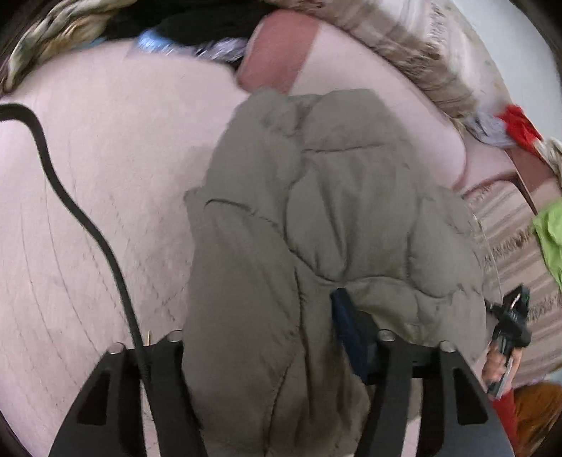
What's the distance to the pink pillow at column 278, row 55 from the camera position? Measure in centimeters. Approximately 32.1 cm
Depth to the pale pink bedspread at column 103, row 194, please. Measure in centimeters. Approximately 14.8 cm
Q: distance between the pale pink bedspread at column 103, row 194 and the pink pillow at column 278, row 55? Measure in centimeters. Approximately 37.7 cm
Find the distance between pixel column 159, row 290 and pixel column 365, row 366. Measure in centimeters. Approximately 14.4 cm
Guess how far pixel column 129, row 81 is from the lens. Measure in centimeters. Approximately 21.2 cm
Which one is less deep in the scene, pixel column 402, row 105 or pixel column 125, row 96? Pixel column 125, row 96
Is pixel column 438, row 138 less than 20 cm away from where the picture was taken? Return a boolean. False
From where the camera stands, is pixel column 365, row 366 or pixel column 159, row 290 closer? Pixel column 365, row 366
